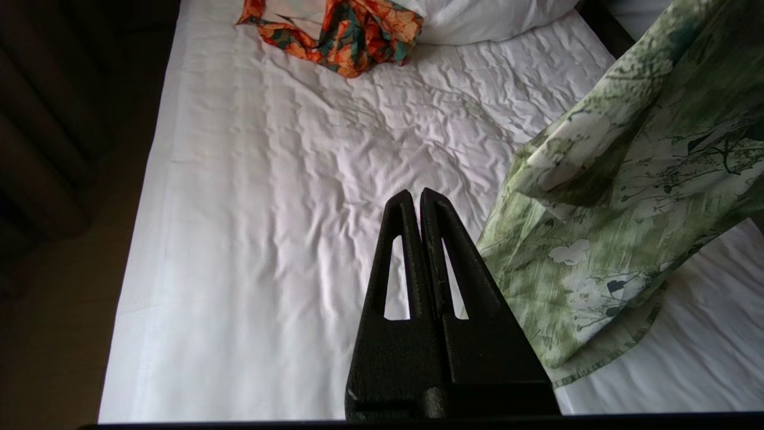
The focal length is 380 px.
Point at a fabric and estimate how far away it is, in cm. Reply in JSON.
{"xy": [367, 34], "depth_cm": 87.7}
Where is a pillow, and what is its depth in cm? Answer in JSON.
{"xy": [462, 21], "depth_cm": 96.4}
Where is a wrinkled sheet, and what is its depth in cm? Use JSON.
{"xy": [290, 147], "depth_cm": 76.1}
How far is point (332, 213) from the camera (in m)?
0.684
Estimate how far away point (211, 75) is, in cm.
84.9
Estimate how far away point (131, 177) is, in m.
1.378
